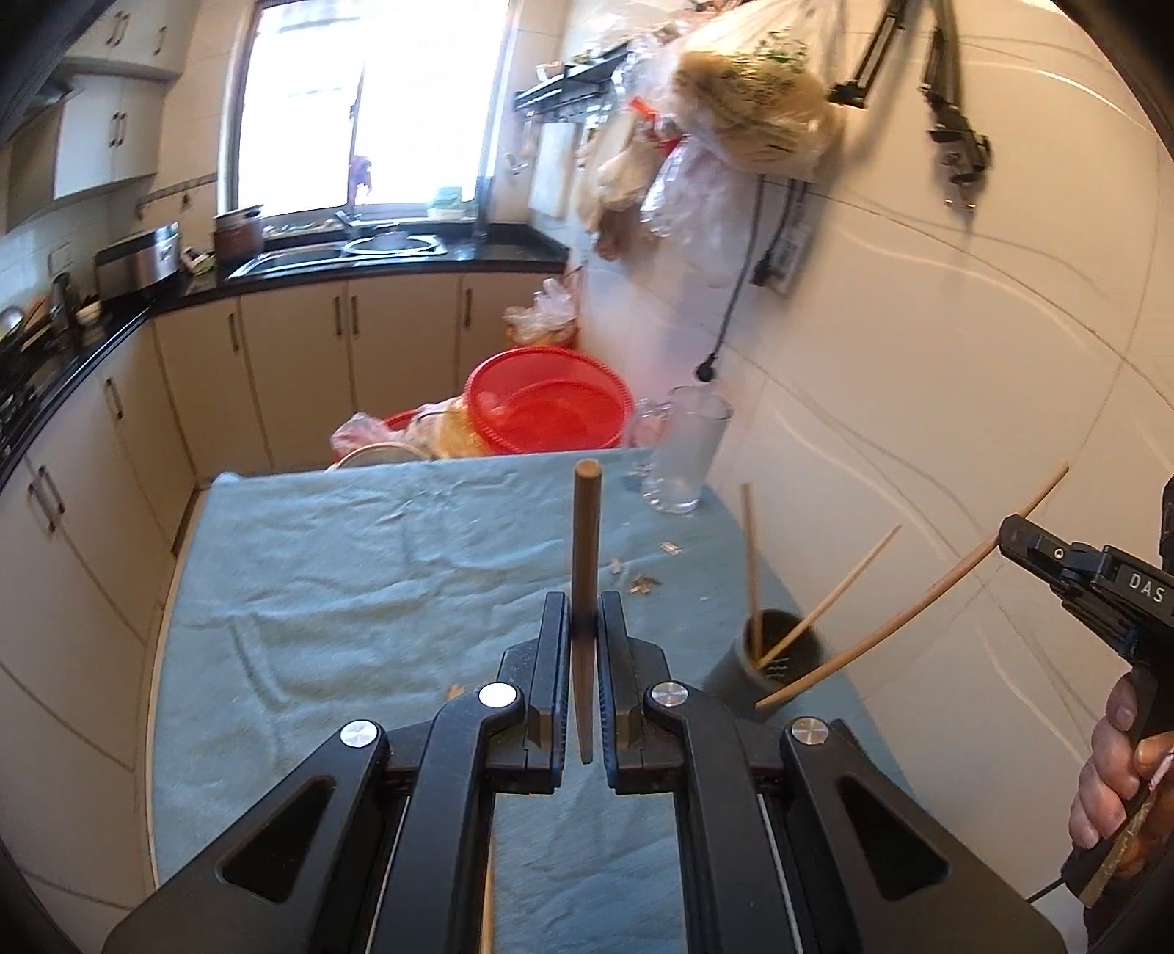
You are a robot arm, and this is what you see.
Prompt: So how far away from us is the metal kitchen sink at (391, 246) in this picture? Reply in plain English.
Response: The metal kitchen sink at (391, 246) appears at a camera distance of 127.4 cm.

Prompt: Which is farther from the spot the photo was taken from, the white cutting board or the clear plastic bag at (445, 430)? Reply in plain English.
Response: Between the white cutting board and the clear plastic bag at (445, 430), the more distant from the lens is the white cutting board.

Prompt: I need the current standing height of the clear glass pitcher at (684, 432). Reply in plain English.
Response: The clear glass pitcher at (684, 432) stands 14.6 cm high.

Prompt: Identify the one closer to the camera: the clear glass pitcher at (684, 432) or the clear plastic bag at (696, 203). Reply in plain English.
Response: From the camera's viewpoint, the closer of the clear glass pitcher at (684, 432) and the clear plastic bag at (696, 203) is the clear glass pitcher.

